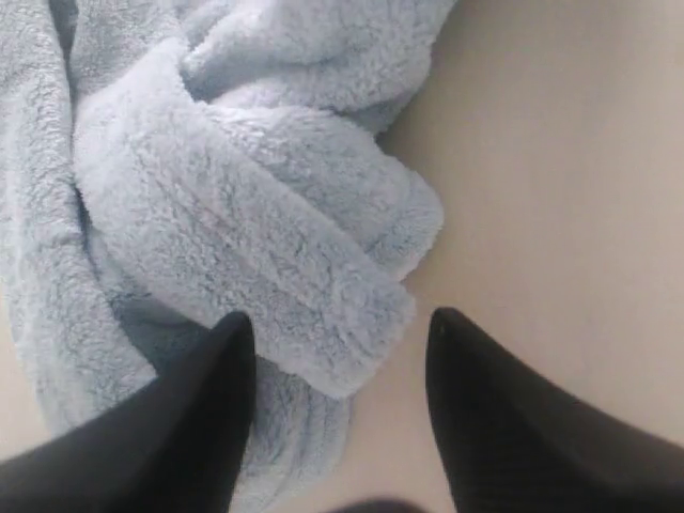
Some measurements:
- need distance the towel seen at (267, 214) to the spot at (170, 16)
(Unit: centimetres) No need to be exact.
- Approximately 12 centimeters.
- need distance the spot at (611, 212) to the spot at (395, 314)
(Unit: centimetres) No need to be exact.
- Approximately 7 centimeters.
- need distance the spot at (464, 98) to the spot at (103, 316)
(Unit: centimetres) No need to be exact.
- Approximately 13 centimeters.
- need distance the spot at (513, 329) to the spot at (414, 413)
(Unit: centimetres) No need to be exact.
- Approximately 5 centimeters.
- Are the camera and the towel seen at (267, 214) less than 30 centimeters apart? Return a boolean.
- True
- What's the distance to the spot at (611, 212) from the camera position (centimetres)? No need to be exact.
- Approximately 15 centimeters.
